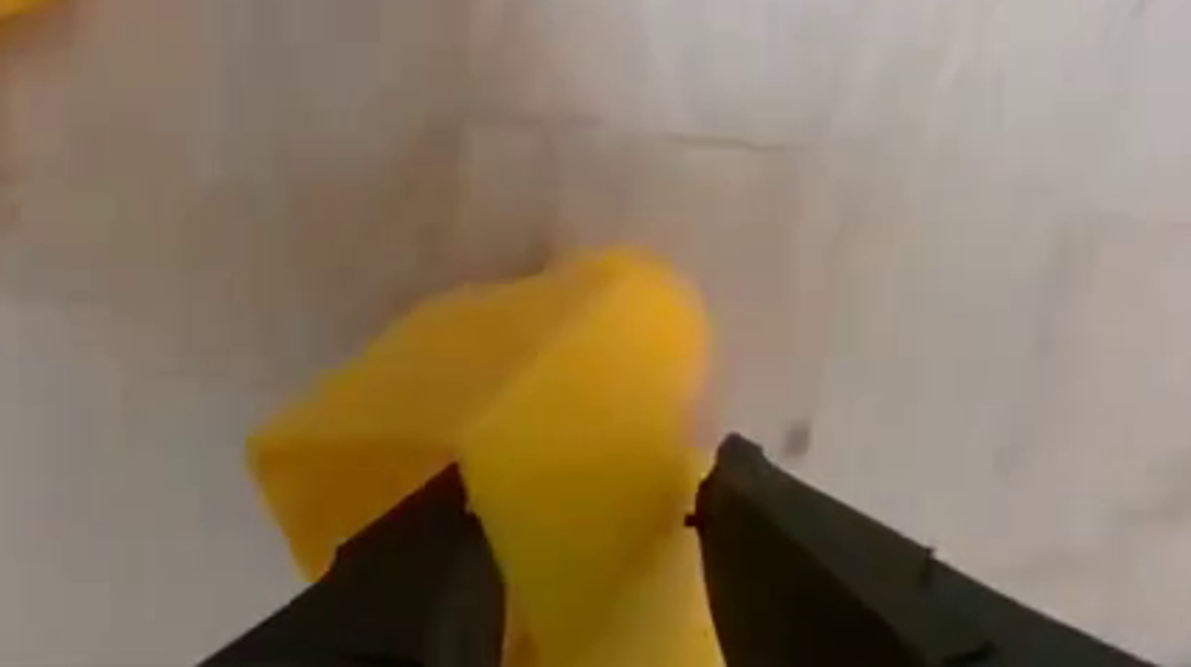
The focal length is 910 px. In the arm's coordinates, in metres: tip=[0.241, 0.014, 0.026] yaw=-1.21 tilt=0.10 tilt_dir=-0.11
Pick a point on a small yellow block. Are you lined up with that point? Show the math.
Small yellow block: pixel (547, 426)
Going straight down, the gripper lands at: (607, 482)
Offset right in the image: about -0.008 m
Offset up in the image: about 0.012 m
Image right, in the arm's axes = (cos(yaw), sin(yaw)) = (cos(-1.21), sin(-1.21)) = (0.353, -0.936)
Image up, in the arm's axes = (-sin(yaw), cos(yaw)) = (0.936, 0.353)
Move = offset right * image right + offset up * image up = -0.008 * (0.353, -0.936) + 0.012 * (0.936, 0.353) = (0.008, 0.012) m
Target = tip + move = (0.241, 0.014) + (0.008, 0.012) = (0.249, 0.026) m
Length of the move = sqrt(0.008^2 + 0.012^2) = 0.014 m
Lined up (within 0.02 m)? 0.014 < 0.02, so yes
